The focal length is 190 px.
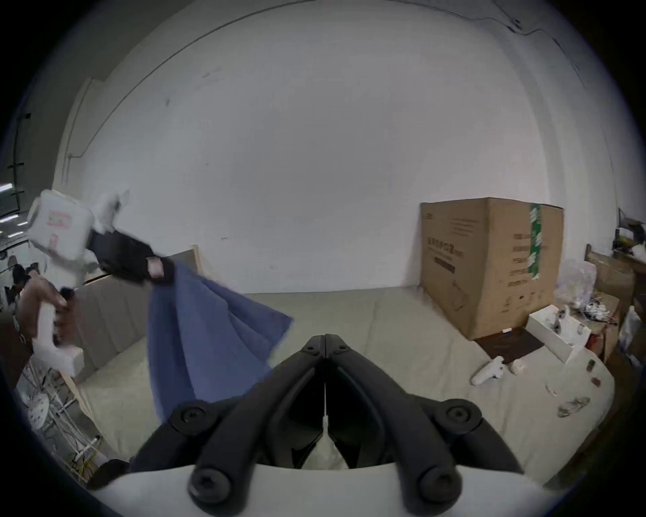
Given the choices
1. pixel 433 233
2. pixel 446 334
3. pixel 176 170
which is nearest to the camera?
pixel 446 334

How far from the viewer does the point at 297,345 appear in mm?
653

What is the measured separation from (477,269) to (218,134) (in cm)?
163.2

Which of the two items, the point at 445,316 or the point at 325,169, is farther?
the point at 325,169

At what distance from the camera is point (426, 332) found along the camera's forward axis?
0.626 metres

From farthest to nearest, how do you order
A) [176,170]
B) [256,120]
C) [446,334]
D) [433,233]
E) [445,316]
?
[176,170] → [256,120] → [433,233] → [445,316] → [446,334]

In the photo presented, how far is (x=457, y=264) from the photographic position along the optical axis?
2.103 ft

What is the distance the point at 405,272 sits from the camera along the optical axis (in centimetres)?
108.9

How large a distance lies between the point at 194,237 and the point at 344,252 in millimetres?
1106

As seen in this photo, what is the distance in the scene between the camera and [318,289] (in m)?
1.182

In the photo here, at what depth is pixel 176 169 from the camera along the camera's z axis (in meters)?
1.120

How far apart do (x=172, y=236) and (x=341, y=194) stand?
137.5 cm

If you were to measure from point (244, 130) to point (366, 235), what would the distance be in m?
1.041

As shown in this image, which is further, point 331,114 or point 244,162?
point 244,162

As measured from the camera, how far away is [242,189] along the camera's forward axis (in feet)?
3.603

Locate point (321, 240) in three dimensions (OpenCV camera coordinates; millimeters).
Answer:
(-8, -105, 1110)

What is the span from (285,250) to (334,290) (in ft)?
1.281

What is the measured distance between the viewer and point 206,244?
4.000 feet

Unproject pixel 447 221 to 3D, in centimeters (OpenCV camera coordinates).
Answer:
(54.4, -16.4, 71.0)

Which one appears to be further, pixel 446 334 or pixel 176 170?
pixel 176 170

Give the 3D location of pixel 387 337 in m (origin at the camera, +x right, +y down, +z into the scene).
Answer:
(0.238, 0.288, 0.637)

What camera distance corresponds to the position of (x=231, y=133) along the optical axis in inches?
40.01

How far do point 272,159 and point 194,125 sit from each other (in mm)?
813
